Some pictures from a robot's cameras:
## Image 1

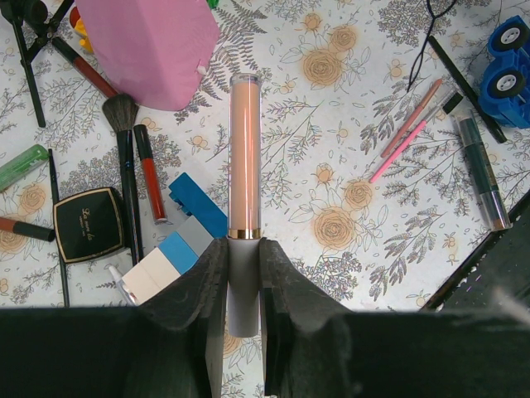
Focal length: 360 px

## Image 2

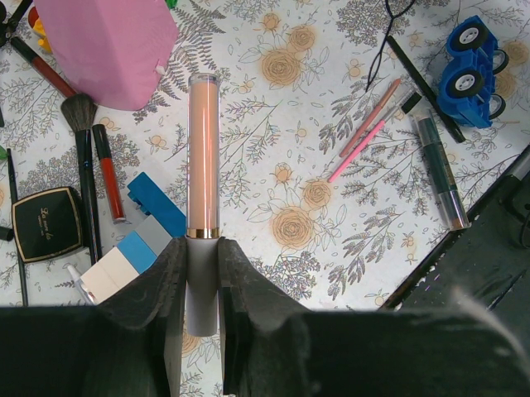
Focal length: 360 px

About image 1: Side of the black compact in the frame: left.
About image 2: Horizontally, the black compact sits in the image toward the left.
